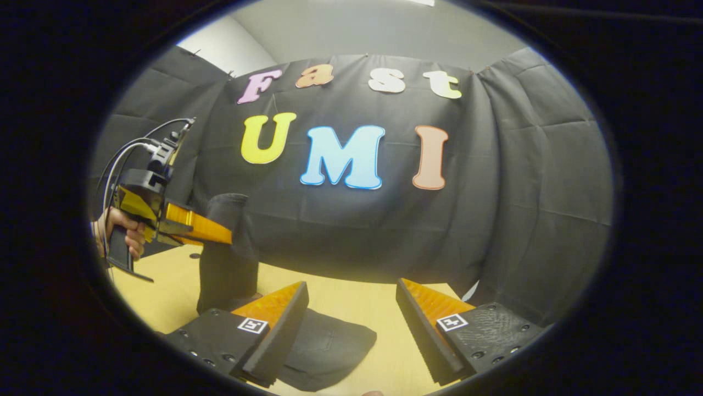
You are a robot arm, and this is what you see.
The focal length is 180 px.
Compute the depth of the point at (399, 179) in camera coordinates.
65.6 centimeters.

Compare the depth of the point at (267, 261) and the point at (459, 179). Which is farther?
The point at (267, 261).

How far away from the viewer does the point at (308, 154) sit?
73.0 centimeters.

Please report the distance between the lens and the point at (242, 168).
80.1 centimeters.

